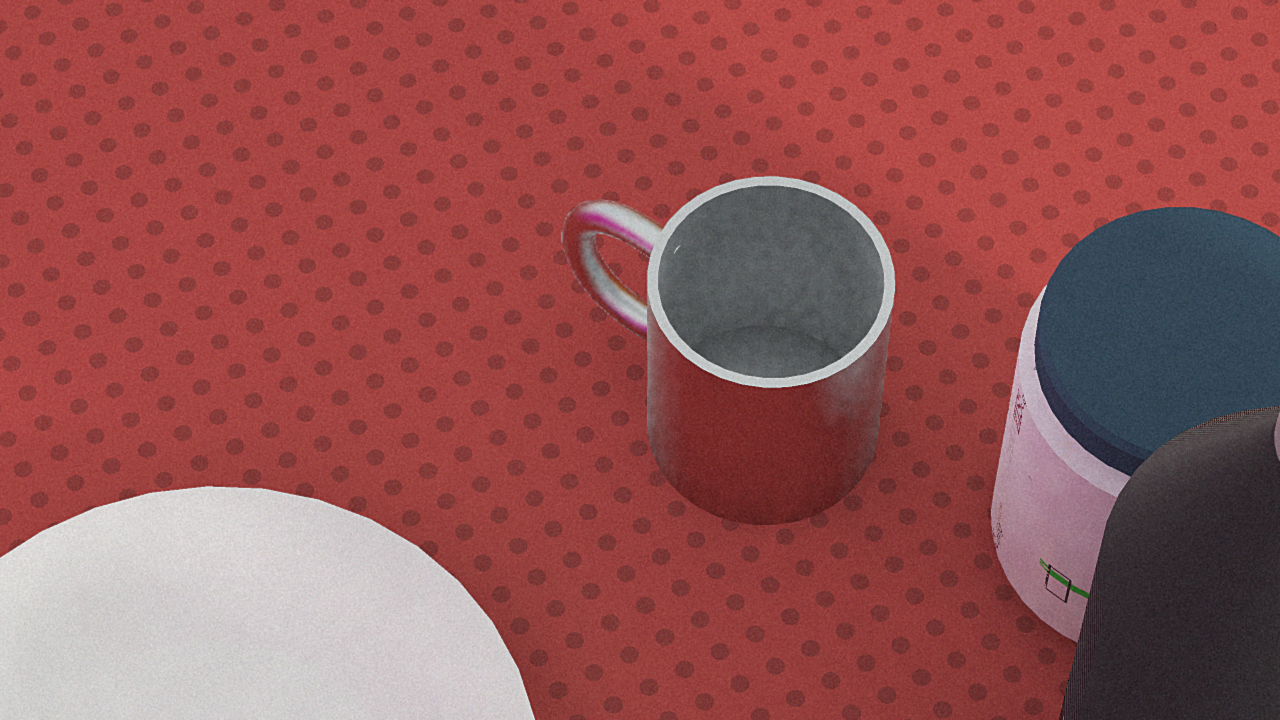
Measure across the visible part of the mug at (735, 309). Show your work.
Physical size ≈ 10.4 cm
Edge pixels: (718, 186), (766, 524)
Size in pixels = √((766 - 718)² + (524 - 186)²) = 341 px
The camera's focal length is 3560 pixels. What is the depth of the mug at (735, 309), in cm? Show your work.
Depth = focal length · physical size / size in pixels = 3560 · 10.4 / 341 = 108.6 cm
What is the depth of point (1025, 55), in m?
1.139
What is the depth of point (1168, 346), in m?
0.950
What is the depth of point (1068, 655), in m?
1.032
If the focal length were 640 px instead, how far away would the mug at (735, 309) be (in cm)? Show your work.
Depth = focal length · physical size / size in pixels = 640 · 10.4 / 341 = 19.5 cm
